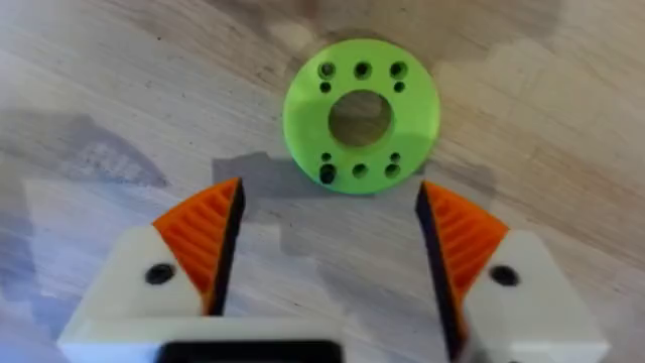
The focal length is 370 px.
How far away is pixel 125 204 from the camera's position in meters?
0.25

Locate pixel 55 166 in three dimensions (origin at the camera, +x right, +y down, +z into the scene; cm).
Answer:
(-17.5, -0.6, 23.7)

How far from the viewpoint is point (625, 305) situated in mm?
278

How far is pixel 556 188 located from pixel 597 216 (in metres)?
0.04

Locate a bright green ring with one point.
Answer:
(361,115)

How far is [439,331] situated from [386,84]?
0.20 m

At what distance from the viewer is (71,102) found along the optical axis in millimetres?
222

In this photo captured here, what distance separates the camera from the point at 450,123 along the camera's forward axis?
22.8 centimetres

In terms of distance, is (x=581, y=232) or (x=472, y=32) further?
(x=581, y=232)

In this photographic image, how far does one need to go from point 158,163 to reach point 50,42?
3.49 inches

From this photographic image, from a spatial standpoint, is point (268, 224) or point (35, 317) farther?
point (35, 317)

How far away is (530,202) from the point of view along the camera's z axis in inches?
9.74

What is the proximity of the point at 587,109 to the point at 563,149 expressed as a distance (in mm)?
27

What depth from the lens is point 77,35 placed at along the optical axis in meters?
0.21

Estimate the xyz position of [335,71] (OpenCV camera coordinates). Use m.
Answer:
(0.004, -0.056, 0.198)

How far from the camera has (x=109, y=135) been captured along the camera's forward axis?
0.23 metres

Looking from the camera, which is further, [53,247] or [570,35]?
[53,247]

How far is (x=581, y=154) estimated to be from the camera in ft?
0.77
